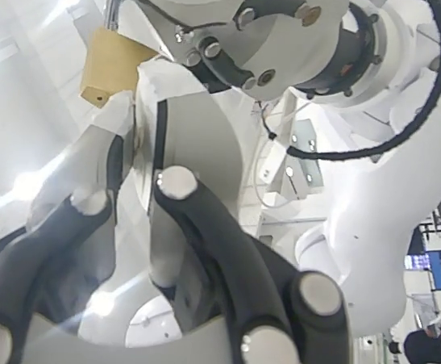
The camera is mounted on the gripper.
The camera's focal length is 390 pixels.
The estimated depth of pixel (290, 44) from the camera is 0.217 m.
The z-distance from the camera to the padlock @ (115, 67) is 0.156 m.
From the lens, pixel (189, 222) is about 0.091 m away.
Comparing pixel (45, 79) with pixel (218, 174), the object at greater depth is pixel (45, 79).
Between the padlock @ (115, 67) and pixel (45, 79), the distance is 3.840 m.
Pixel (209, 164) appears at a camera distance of 0.110 m.
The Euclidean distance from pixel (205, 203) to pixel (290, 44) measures 0.153 m.
